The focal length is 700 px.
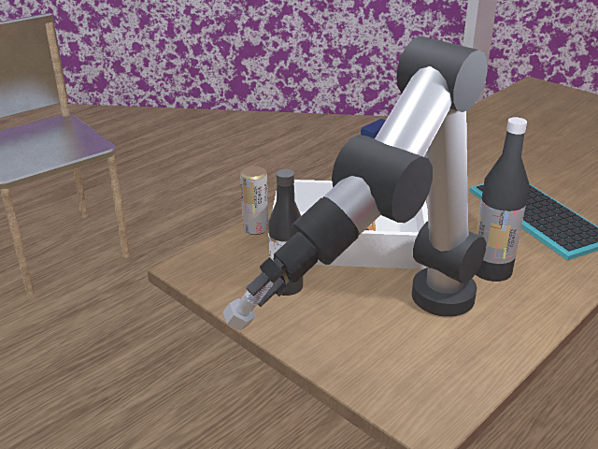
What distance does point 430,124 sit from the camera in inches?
34.94

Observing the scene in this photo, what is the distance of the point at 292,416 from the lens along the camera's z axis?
2.02 m

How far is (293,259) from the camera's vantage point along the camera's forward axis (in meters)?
0.81

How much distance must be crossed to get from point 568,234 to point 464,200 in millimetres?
415

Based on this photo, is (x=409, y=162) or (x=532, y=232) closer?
(x=409, y=162)

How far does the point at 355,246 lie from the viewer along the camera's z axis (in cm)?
131.4

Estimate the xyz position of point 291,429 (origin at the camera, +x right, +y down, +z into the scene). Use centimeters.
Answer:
(-2.0, 57.8, 198.2)

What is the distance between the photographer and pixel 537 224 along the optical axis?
4.699 feet

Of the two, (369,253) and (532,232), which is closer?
(369,253)

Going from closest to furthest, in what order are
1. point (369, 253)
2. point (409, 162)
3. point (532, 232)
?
point (409, 162) < point (369, 253) < point (532, 232)

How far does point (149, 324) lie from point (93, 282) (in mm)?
338

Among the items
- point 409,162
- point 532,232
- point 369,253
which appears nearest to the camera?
point 409,162

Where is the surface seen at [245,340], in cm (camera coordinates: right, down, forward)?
(-9.0, 19.4, 117.1)

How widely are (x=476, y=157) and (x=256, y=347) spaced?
0.85 m

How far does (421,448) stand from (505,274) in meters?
0.44

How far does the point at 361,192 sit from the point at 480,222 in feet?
1.66

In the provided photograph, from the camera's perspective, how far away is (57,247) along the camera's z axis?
277.0 centimetres

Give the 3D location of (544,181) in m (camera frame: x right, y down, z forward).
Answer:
(0.564, -0.100, 1.627)

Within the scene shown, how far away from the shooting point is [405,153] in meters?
0.83

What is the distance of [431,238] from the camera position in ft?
3.83

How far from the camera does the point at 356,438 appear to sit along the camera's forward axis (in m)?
1.96

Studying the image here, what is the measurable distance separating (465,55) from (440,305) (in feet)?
1.49
